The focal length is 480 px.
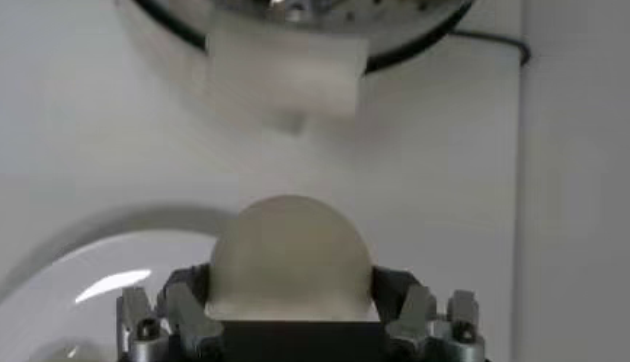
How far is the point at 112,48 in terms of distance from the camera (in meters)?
0.417

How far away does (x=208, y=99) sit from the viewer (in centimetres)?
43.1

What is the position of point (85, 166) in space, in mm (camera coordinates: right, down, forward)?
(-199, -13, 394)

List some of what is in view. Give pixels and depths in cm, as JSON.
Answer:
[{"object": "bun", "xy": [287, 258], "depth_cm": 22.0}]

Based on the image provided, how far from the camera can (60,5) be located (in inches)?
16.19

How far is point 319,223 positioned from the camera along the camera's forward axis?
23.2 cm

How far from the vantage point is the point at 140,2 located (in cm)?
27.2

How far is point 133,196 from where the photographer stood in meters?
0.401

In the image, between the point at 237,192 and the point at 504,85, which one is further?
the point at 504,85

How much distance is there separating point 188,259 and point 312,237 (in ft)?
0.630

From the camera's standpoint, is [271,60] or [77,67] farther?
[77,67]

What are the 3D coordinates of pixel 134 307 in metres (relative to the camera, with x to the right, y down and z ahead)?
(-0.061, 0.043, 0.157)

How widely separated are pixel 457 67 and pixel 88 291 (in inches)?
16.03

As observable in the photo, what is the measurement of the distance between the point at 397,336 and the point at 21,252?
1.126ft

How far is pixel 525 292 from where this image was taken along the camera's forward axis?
47.1 cm

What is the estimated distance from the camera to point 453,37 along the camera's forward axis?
506 millimetres

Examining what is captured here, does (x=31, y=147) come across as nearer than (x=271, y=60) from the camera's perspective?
No

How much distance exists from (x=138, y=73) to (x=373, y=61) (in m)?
0.239
